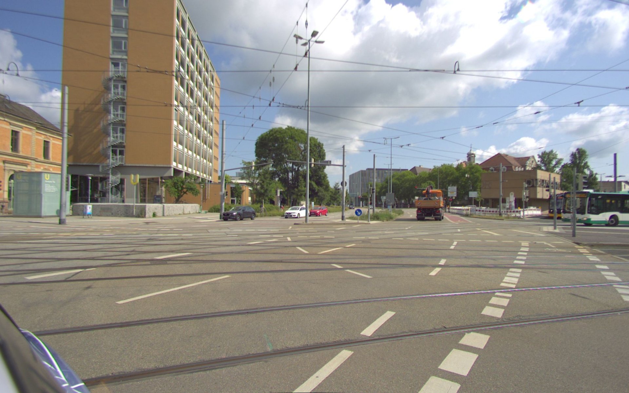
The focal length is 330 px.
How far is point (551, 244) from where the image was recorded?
48.4 feet

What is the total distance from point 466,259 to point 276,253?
239 inches

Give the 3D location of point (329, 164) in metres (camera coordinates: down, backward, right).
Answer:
(-3.01, -32.97, 1.98)

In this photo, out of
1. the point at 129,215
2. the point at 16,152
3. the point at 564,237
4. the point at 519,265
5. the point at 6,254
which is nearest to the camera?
the point at 519,265

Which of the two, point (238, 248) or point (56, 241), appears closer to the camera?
point (238, 248)

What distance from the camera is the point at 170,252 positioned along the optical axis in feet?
37.1

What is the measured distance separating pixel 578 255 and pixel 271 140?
69.8m

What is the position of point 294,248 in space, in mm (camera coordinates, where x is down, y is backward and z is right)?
(1971, -12398, -575)

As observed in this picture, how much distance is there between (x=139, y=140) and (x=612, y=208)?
204 ft

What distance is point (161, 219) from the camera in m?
37.3

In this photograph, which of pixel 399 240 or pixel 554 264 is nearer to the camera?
pixel 554 264

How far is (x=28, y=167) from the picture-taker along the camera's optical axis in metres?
38.8

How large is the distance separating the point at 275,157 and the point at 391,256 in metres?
66.9

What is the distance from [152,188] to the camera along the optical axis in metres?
59.8

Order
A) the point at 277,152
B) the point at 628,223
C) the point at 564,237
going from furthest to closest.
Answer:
the point at 277,152 > the point at 628,223 > the point at 564,237

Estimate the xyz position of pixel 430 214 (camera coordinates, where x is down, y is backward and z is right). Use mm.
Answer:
(1913, -33902, 12565)

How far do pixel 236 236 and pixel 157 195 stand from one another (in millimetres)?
48723

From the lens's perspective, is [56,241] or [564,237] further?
[564,237]

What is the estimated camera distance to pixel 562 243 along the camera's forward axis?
1484 cm

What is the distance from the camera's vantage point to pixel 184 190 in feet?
184

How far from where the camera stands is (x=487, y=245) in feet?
46.4

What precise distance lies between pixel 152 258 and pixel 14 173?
39529 millimetres

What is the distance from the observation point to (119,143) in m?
53.7
